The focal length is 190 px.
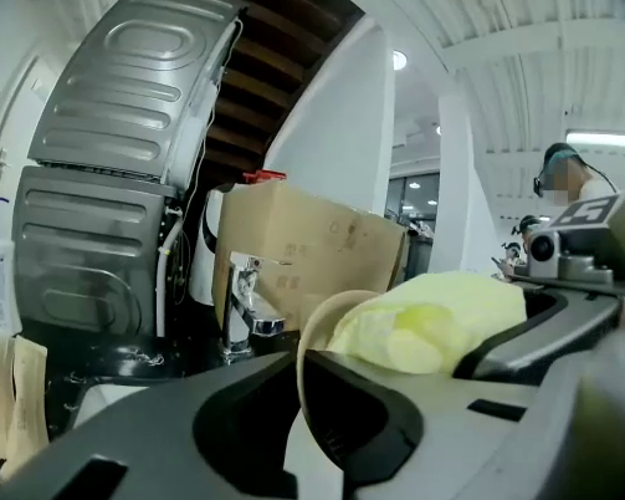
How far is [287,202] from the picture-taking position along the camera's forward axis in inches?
14.46

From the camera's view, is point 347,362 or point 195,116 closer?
point 347,362

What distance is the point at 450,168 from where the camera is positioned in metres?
1.261

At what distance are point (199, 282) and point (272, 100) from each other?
5.127ft

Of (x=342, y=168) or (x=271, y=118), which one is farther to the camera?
(x=271, y=118)

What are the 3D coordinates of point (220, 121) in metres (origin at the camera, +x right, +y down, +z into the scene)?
(-0.846, -1.210, 1.444)

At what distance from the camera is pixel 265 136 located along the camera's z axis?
168.0 centimetres

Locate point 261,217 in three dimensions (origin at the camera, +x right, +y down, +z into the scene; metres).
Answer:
(-0.104, -0.068, 0.373)

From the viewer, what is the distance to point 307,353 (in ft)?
0.323

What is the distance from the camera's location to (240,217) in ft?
1.545

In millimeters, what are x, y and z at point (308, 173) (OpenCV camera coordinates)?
(-25, -560, 1317)

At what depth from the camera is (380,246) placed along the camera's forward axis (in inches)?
22.89

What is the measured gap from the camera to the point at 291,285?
41.4cm

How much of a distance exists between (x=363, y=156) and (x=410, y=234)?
0.731 m

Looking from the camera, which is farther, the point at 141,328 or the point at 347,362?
the point at 141,328

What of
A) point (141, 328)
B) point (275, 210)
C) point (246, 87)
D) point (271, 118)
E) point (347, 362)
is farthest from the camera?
point (271, 118)

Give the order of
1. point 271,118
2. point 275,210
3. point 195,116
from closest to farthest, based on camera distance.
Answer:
point 275,210, point 195,116, point 271,118

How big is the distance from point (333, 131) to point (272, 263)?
1143mm

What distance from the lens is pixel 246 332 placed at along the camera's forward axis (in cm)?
28.7

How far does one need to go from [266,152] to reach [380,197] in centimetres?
147.8

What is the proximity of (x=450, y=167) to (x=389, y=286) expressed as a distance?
4.231ft

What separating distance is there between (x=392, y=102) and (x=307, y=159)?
714 mm

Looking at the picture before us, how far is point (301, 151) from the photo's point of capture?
1.459 meters
